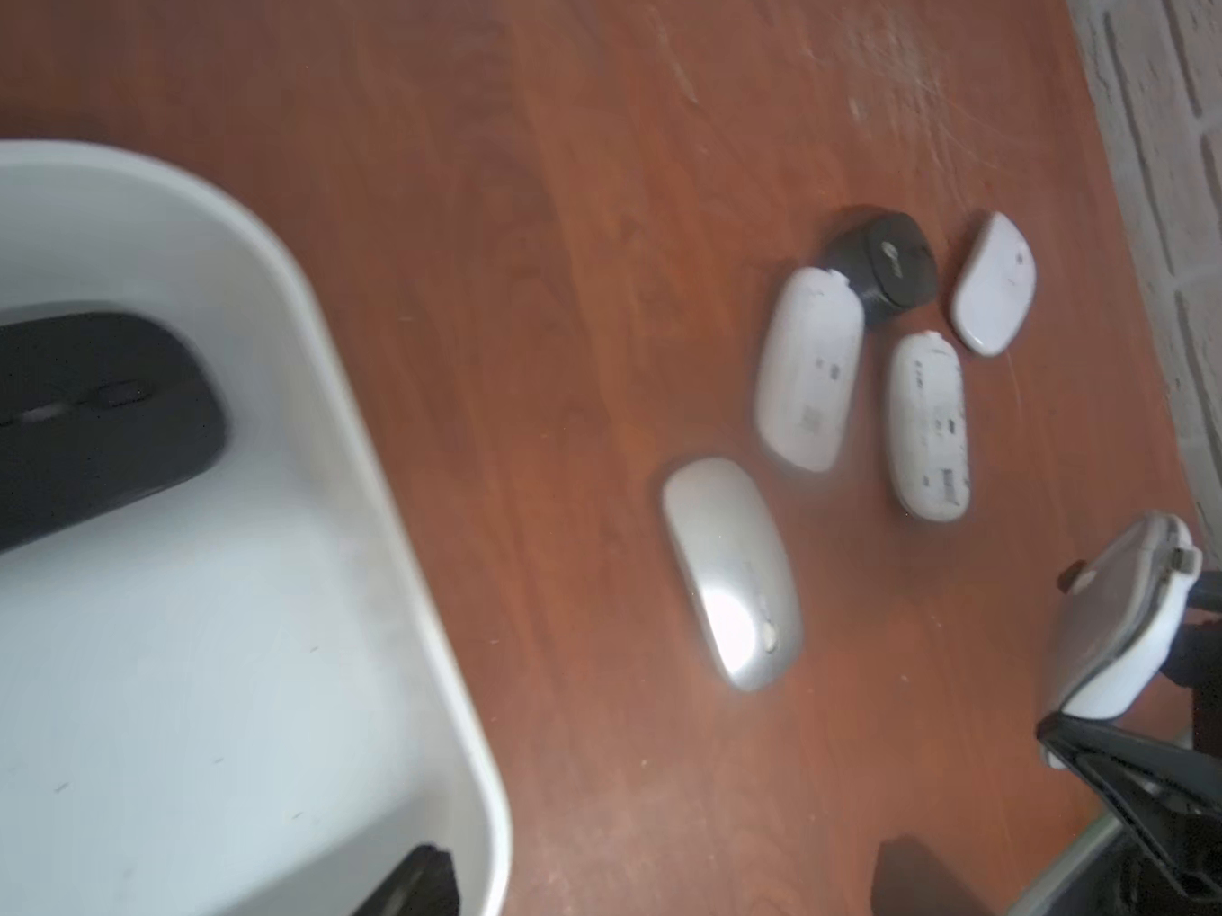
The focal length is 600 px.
Straight-line distance, the white storage box seen at <154, 728> to the black mouse seen at <4, 431>: nine centimetres.
The z-distance from the camera to the silver mouse seen at <728, 548> is thirty centimetres.
The straight-line distance between the silver mouse seen at <728, 548> and the white mouse seen at <999, 282> is thirty centimetres.
Tip to tip, the silver mouse seen at <728, 548> measures about eleven centimetres.
Comparing how far the black mouse seen at <4, 431> and the white mouse seen at <999, 282> are from the camera, the farther is the white mouse.
